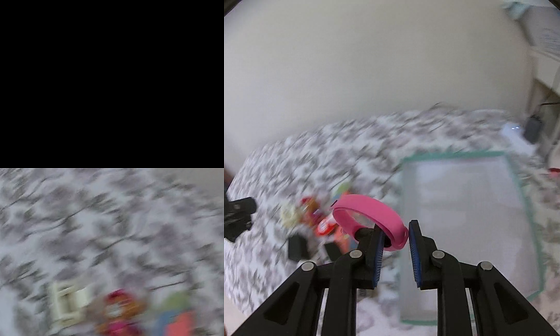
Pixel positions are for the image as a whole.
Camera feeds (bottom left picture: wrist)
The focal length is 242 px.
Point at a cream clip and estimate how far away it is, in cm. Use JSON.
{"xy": [67, 304], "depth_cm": 28.1}
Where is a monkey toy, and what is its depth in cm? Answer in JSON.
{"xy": [118, 314], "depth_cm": 27.5}
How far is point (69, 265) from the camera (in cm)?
33.4
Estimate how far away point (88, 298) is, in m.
0.31
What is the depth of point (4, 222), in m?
0.36
